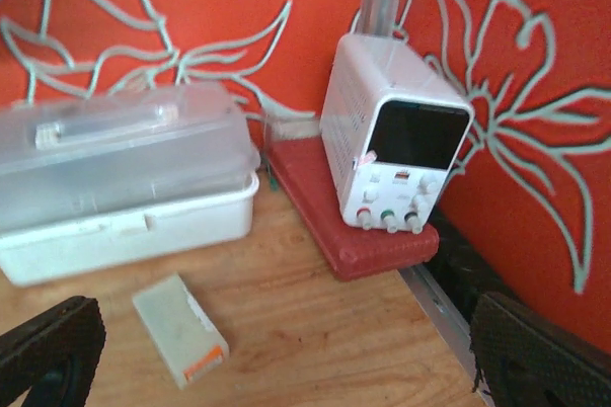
What is the distance that the fingertips are from the white box seen at (35, 255)?
roughly 36 cm

Distance between end-effector fingertips and the translucent plastic bin seen at (69, 159)?
roughly 31 cm

